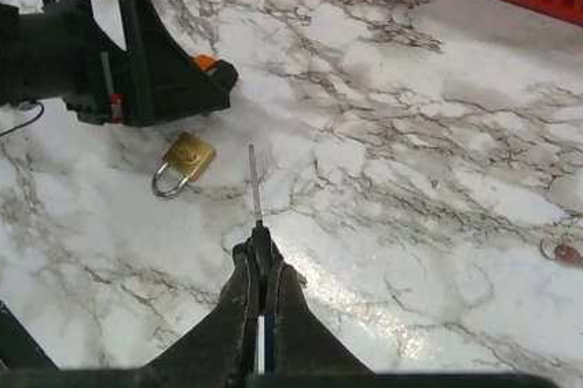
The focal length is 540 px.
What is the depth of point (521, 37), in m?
0.416
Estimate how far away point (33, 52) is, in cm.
33.7
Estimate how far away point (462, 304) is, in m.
0.343
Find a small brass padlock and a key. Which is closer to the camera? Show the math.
Small brass padlock: at (187, 156), depth ≈ 44.4 cm
Key: at (567, 255), depth ≈ 33.9 cm
Comparison: 33.9 < 44.4
Answer: key
